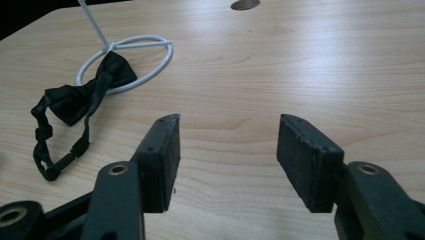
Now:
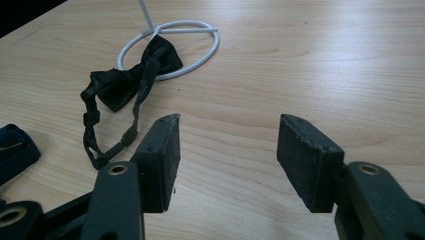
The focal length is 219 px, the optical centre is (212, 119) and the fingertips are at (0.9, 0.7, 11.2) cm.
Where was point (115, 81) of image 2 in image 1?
[67, 96]
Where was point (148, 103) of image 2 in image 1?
[102, 115]
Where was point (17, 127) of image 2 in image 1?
out of view
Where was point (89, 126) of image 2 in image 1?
[41, 140]
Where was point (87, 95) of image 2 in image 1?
[37, 111]
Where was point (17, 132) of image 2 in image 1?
out of view
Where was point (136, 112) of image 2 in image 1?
[87, 124]
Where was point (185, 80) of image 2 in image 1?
[138, 91]
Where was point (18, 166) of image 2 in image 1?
out of view
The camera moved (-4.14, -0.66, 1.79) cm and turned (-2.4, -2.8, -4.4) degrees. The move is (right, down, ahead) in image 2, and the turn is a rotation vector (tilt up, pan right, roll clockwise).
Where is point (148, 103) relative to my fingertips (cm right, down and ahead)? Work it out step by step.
Match in image 1: (102, 115)
Lens distortion: small
Without the rotation = (102, 115) rotated by (2.4, 2.8, 4.4) degrees = (116, 98)
Disparity in x = 116 - 148 = -32 px
Pixels from centre = 116 - 212 = -96 px
Depth = (focal length * move right - pixels from centre * move ahead) / disparity = (219 * (-4.14) - (-96) * 1.79) / (-32) = (-906.66 - (-171.84)) / (-32) = -734.82 / (-32) = 23.0 cm
Right of the camera = (x - centre x) * depth / focal length = (148 - 212) * 23.0 / 219 = -6.7 cm
Down from the camera = (y - centre y) * depth / focal length = (103 - 119) * 23.0 / 219 = -1.7 cm
From the fingertips = (right, down, depth) - fingertips = (-6.7, -1.7, 23.0) - (0.9, 0.7, 11.2) = (-7.6, -2.4, 11.8) cm
Between the fingers? no
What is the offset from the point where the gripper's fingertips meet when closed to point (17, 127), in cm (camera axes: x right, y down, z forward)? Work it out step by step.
Match in image 1: out of view, so can't triangulate
Estimated depth: about 21.9 cm
Right of the camera: about -19.7 cm
Down from the camera: about 0.8 cm
From the fingertips = (right, down, depth) - fingertips = (-19.7, 0.8, 21.9) - (0.9, 0.7, 11.2) = (-20.6, 0.1, 10.7) cm
Between the fingers? no
